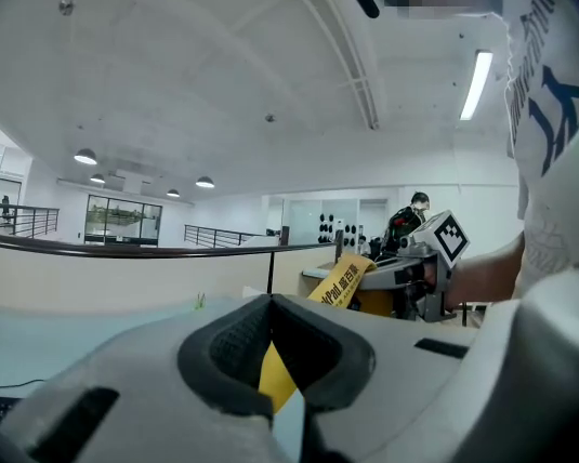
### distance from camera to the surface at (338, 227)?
around 207.0 inches

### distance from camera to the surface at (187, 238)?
around 224.5 inches

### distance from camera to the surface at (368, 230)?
around 198.3 inches

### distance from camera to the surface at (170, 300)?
around 25.6 inches

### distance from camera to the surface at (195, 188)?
around 218.2 inches

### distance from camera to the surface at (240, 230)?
around 207.3 inches

